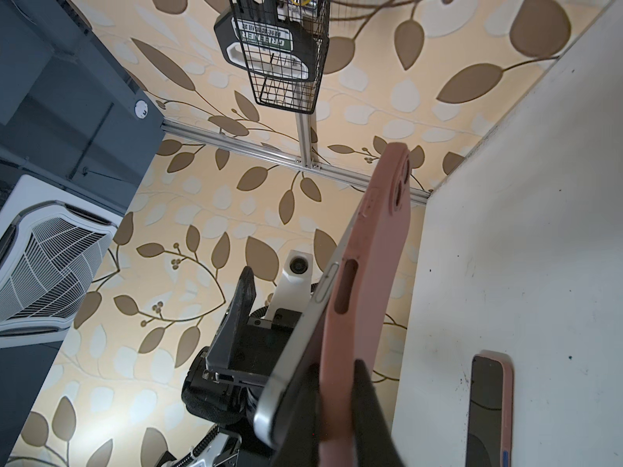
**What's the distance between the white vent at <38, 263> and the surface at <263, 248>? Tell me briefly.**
~190.7 cm

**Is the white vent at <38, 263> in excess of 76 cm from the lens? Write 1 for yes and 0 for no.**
1

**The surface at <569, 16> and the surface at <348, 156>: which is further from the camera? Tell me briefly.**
It's the surface at <348, 156>.

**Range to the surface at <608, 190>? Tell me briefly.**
Its depth is about 22.6 cm.

